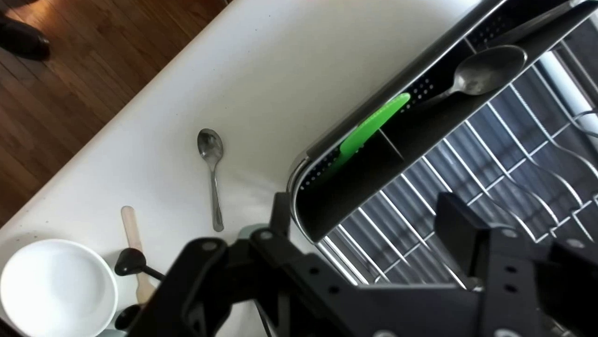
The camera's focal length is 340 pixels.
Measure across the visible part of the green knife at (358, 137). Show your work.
Real size ≈ 9.8 cm
Endpoints: (329, 166), (405, 92)
Size in the image = √((405 − 329)² + (166 − 92)²) = 106 px
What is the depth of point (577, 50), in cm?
33.4
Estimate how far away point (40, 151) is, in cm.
134.1
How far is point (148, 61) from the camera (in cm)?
129.9
